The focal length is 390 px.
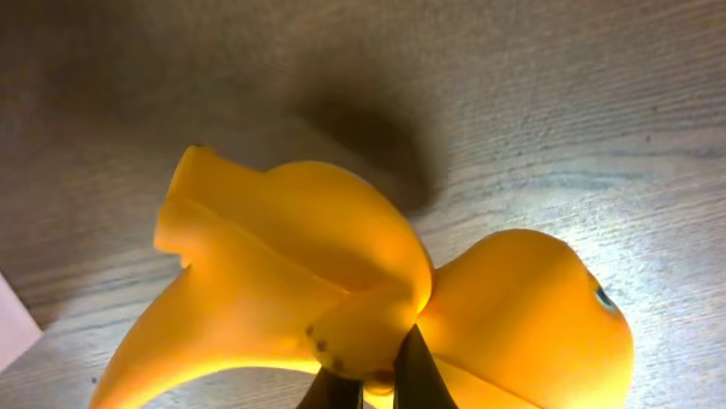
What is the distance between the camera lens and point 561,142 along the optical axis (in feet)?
0.546

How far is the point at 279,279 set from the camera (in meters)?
0.088

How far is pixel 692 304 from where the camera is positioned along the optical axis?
0.637ft

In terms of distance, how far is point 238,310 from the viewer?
0.092 meters

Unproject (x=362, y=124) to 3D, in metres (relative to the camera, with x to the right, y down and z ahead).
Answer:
(0.000, -0.034, 0.164)

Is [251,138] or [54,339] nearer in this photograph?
[251,138]

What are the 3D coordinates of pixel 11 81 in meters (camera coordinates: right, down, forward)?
(-0.143, -0.050, 0.159)

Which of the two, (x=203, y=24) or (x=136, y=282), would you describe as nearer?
(x=203, y=24)

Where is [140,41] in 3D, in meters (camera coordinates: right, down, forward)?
(-0.088, -0.065, 0.154)

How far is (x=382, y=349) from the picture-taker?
77 millimetres

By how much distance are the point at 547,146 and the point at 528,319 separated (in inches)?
3.70

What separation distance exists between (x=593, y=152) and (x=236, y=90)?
155 mm

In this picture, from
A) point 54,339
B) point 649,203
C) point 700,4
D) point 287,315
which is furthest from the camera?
point 54,339

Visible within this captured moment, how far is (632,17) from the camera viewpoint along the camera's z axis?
0.150 m

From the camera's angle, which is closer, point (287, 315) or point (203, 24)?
point (287, 315)

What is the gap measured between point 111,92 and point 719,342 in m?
0.318

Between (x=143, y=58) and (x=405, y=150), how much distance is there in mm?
113

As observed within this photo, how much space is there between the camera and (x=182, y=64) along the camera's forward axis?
6.17 inches

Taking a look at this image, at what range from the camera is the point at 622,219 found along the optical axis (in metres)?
0.178

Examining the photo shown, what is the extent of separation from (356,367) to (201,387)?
18.0cm

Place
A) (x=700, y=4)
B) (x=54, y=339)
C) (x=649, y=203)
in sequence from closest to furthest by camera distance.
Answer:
(x=700, y=4) < (x=649, y=203) < (x=54, y=339)

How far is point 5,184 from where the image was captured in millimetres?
174

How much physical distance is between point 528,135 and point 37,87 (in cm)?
20.5
